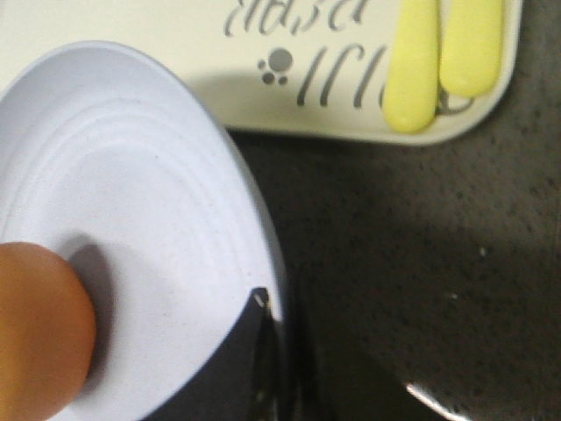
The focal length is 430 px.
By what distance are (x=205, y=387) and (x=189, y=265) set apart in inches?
3.35

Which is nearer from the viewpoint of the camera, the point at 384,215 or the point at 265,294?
the point at 265,294

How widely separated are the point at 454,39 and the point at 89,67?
146mm

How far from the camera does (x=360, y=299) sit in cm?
18.2

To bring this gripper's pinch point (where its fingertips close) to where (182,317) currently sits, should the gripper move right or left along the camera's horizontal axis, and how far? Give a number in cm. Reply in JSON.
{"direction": "left", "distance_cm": 3.6}

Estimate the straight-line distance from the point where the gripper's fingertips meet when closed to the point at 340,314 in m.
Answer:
0.074

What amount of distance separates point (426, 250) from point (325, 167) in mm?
57

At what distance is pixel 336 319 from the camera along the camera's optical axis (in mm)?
94

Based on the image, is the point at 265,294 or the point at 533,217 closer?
the point at 265,294

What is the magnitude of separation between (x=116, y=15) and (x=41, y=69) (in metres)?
0.135

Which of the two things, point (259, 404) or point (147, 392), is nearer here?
point (259, 404)

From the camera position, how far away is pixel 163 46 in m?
0.262

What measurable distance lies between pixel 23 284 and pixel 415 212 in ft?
0.498

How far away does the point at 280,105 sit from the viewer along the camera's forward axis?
0.215 m

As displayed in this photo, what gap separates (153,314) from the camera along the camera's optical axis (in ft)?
0.521

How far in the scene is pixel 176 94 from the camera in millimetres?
147

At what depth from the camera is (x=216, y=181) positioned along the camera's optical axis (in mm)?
147

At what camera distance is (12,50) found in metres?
0.328

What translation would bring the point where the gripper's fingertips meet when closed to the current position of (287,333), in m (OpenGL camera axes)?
(-0.001, 0.002, 0.019)

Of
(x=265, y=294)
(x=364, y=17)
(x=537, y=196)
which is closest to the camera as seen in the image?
(x=265, y=294)

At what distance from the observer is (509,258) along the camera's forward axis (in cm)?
16.4

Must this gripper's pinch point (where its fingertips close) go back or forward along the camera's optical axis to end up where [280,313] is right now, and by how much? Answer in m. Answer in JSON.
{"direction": "back", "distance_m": 0.018}

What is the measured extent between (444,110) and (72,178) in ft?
0.540

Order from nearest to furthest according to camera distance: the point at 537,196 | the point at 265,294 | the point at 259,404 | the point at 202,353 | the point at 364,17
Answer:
the point at 259,404, the point at 265,294, the point at 202,353, the point at 537,196, the point at 364,17

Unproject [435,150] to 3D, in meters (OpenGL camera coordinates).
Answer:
(0.066, 0.021, -0.183)

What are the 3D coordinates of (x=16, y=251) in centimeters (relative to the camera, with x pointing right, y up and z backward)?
(-10.0, -1.9, -16.7)

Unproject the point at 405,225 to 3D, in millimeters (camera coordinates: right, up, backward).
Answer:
(53, -11, -179)
